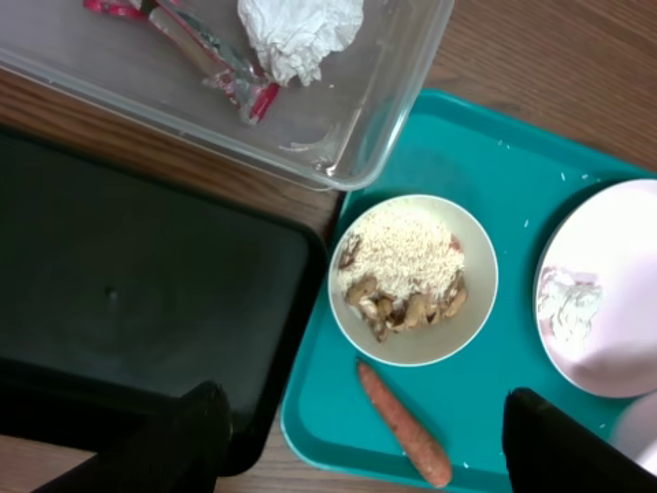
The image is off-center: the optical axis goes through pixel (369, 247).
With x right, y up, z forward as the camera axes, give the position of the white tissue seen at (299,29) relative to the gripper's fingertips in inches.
[-1.7, 6.7, 7.2]

